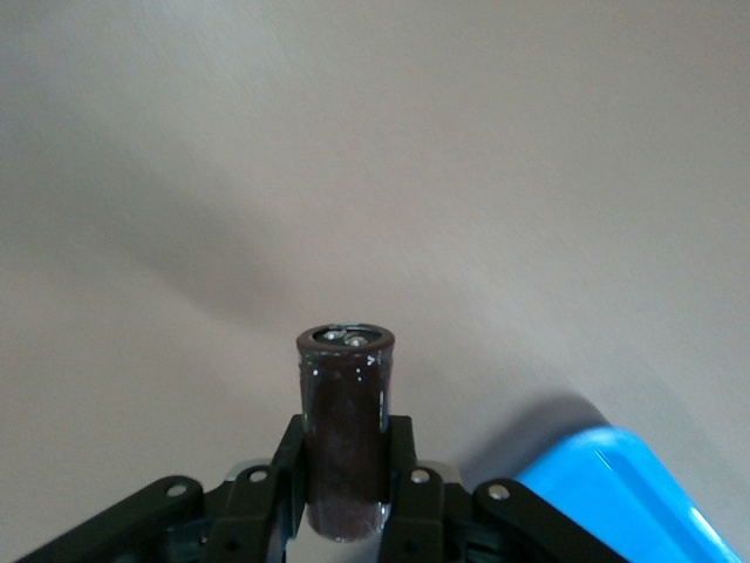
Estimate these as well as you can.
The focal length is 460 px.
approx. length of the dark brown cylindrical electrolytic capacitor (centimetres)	6.5
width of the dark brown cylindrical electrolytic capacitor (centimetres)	2.4
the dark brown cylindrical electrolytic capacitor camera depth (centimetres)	12.4
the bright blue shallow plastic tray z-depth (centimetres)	30.8
